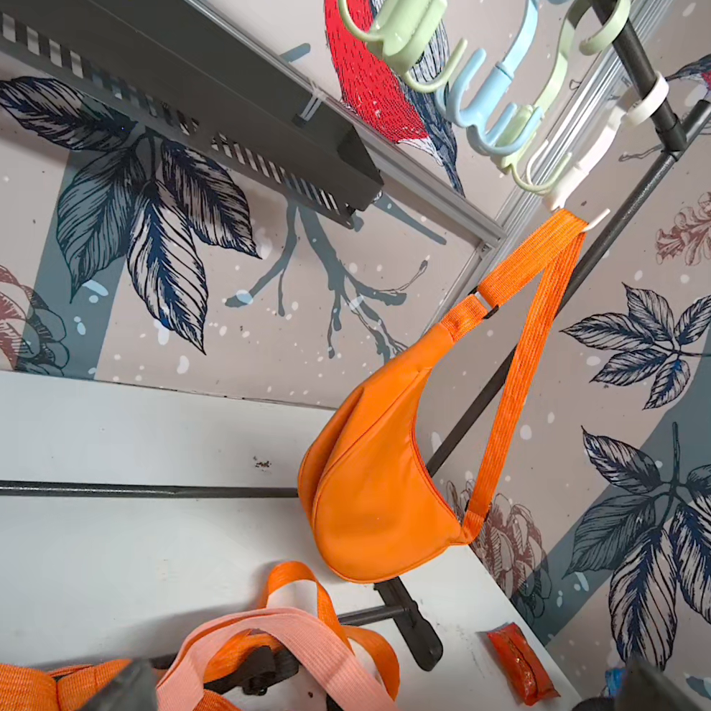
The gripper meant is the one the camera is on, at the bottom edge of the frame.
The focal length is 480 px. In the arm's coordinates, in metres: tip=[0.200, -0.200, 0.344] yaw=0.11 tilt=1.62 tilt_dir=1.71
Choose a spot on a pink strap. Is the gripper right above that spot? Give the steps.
Pink strap: at (353, 691)
Where the gripper would land: below the image
Gap right in the image ≈ 0.132 m
Gap up in the image ≈ 0.218 m
Image right, in the arm's axes = (cos(yaw), sin(yaw)) = (cos(0.11), sin(0.11)) = (0.994, 0.110)
Image up, in the arm's axes = (-sin(yaw), cos(yaw)) = (-0.110, 0.994)
Move = gap right × image right + gap up × image up = 0.132 × (0.994, 0.110) + 0.218 × (-0.110, 0.994) = (0.107, 0.231) m
Target = tip + move = (0.200, -0.200) + (0.107, 0.231) = (0.307, 0.031) m
Distance to move = √(0.107² + 0.231²) = 0.255 m
Lined up (within 0.02 m)? 0.255 ≥ 0.02, so no
